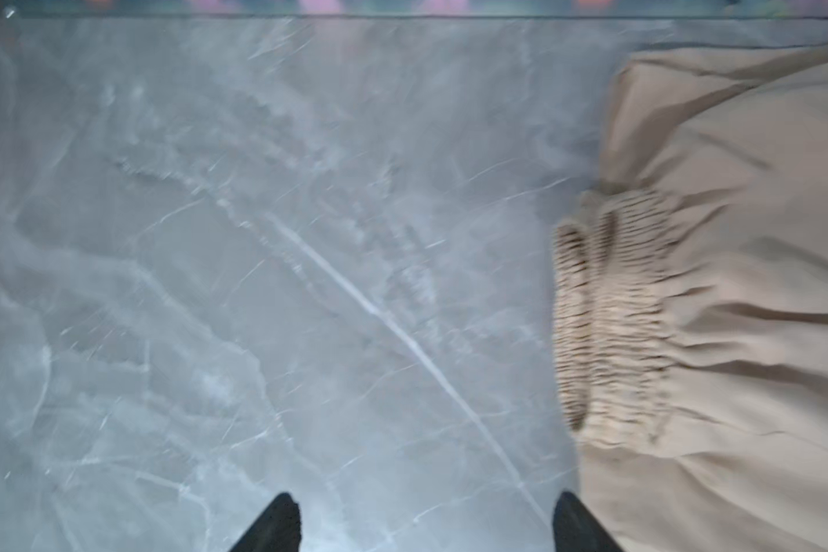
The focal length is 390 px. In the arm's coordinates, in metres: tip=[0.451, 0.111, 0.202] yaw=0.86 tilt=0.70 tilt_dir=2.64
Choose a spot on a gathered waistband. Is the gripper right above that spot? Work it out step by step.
Gathered waistband: at (610, 309)
Going straight down, the gripper lands at: (462, 427)
Error right in the image ≈ 0.092 m
Error up in the image ≈ 0.068 m
Image right, in the arm's axes = (cos(yaw), sin(yaw)) = (cos(0.86), sin(0.86)) = (0.652, 0.758)
Image up, in the arm's axes = (-sin(yaw), cos(yaw)) = (-0.758, 0.652)
Move = error right * image right + error up * image up = 0.092 * (0.652, 0.758) + 0.068 * (-0.758, 0.652) = (0.008, 0.114) m
Goal = tip + move = (0.451, 0.111) + (0.008, 0.114) = (0.459, 0.225) m
Distance to move = sqrt(0.008^2 + 0.114^2) = 0.114 m
Lined up (within 0.02 m)? 0.114 >= 0.02, so no
